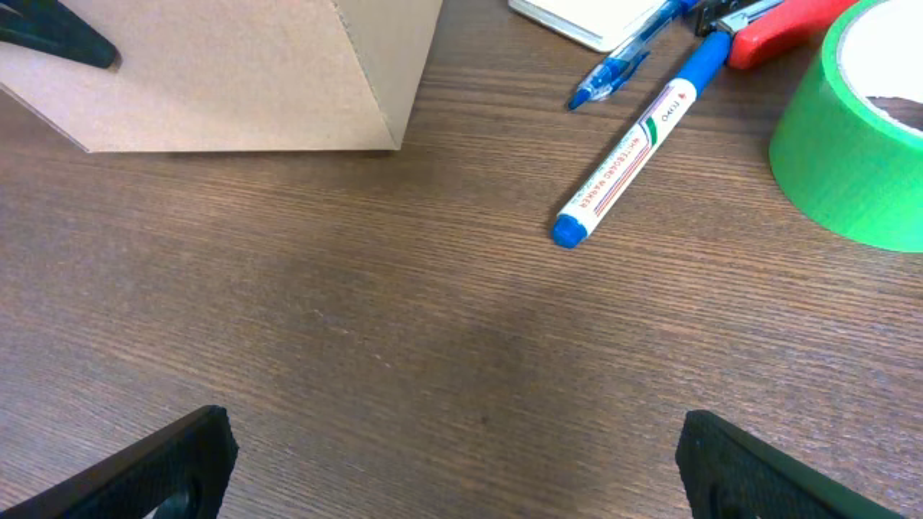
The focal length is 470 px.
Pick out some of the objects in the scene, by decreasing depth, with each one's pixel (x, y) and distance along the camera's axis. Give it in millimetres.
- blue pen: [620, 65], 241 mm
- red handled tool: [791, 23], 220 mm
- cardboard box: [198, 75], 200 mm
- blue pen: [581, 215], 195 mm
- green tape roll: [853, 169], 165 mm

